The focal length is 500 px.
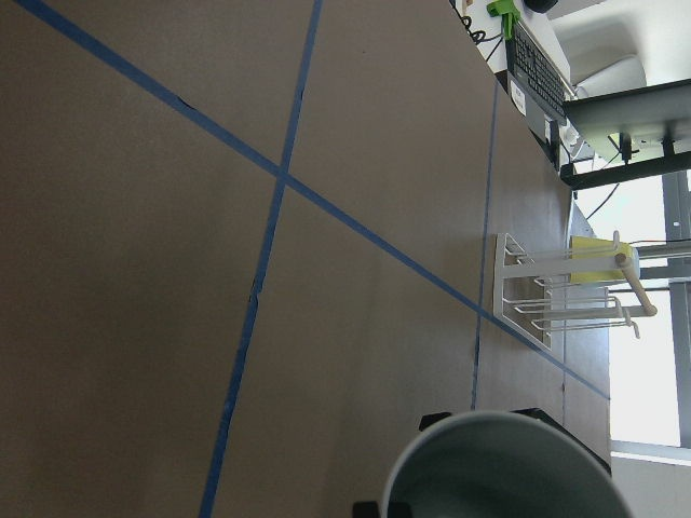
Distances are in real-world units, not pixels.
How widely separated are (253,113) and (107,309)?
18.8cm

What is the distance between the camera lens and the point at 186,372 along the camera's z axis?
325 mm

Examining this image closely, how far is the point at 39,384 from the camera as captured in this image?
0.257 m

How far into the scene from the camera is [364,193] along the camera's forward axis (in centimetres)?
50.0

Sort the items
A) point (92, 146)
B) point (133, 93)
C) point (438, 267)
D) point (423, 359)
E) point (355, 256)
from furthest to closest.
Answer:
point (438, 267)
point (423, 359)
point (355, 256)
point (133, 93)
point (92, 146)

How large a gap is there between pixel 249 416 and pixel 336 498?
126 mm

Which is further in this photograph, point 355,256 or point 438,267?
point 438,267

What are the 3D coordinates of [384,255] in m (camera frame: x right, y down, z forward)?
(0.040, -0.007, 0.520)

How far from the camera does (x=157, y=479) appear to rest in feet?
0.992

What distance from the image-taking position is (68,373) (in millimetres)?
269

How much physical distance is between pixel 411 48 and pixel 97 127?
425 mm

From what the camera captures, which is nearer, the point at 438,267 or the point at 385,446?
the point at 385,446

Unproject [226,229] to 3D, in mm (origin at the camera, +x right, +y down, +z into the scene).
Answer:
(-86, -23, 361)

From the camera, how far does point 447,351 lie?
0.607 metres

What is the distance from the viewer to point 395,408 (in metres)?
0.510

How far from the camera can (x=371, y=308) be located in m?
0.492

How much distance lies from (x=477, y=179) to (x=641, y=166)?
0.648 meters

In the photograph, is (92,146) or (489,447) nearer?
(489,447)

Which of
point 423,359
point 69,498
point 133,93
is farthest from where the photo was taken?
point 423,359

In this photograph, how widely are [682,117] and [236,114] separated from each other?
102.3 centimetres

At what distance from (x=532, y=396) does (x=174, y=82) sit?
2.398 ft

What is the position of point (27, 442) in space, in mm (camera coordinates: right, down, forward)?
(-160, 91, 250)

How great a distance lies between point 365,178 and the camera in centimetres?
50.4
